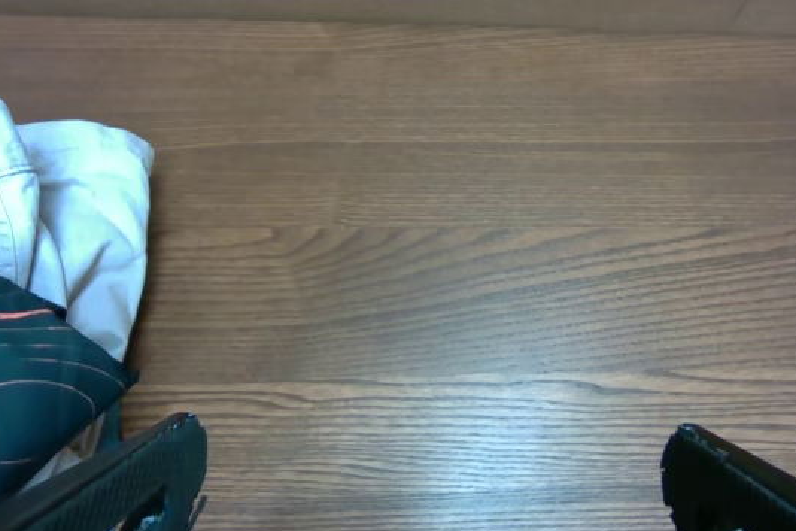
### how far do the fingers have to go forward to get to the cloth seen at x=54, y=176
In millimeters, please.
Approximately 239 millimeters.

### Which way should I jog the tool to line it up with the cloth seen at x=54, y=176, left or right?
From what I can see, left.

